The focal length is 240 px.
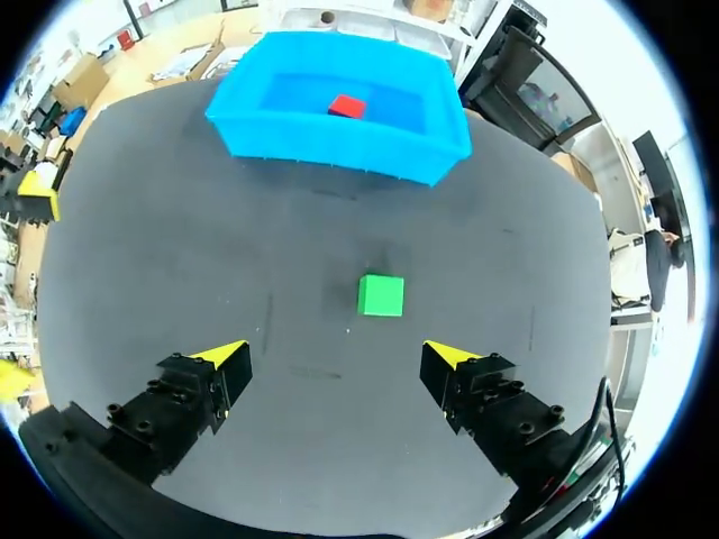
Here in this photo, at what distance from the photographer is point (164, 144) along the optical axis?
0.651ft

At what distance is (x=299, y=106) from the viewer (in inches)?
8.88

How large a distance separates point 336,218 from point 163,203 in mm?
182

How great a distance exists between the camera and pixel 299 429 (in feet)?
0.551

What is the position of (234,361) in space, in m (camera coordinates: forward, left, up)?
(0.082, 0.045, -0.040)

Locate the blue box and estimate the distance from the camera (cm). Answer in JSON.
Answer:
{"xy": [337, 145], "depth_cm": 18.3}

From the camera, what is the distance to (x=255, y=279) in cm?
18.8

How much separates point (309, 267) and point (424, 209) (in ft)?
0.399

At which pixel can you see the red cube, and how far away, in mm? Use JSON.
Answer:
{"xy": [346, 107], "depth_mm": 195}

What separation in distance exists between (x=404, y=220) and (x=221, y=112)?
0.186 meters

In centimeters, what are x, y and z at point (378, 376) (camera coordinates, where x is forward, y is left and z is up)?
(18.4, -2.7, -9.7)

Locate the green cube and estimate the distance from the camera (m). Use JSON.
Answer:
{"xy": [382, 297], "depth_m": 0.169}

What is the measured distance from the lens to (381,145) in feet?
0.576

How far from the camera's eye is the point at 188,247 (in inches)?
7.25

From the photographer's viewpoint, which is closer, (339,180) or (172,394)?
(172,394)

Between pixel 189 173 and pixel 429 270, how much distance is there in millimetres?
259

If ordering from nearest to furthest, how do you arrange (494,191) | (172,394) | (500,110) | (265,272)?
(172,394), (265,272), (494,191), (500,110)

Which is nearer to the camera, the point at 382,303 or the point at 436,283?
the point at 382,303

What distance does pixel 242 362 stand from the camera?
0.089 metres

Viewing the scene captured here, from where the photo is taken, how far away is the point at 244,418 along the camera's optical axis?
0.164 m
